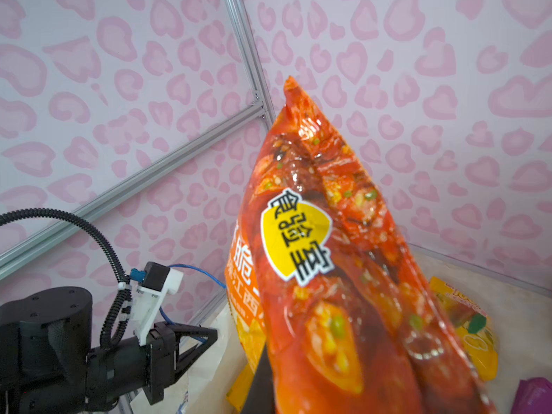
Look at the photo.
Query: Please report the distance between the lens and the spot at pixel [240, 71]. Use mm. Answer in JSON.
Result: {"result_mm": 684}
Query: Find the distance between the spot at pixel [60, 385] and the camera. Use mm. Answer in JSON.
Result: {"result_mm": 243}
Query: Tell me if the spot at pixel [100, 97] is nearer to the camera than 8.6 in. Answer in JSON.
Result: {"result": false}
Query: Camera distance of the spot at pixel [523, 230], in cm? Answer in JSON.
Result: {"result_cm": 45.7}
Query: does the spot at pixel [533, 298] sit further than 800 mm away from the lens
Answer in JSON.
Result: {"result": false}
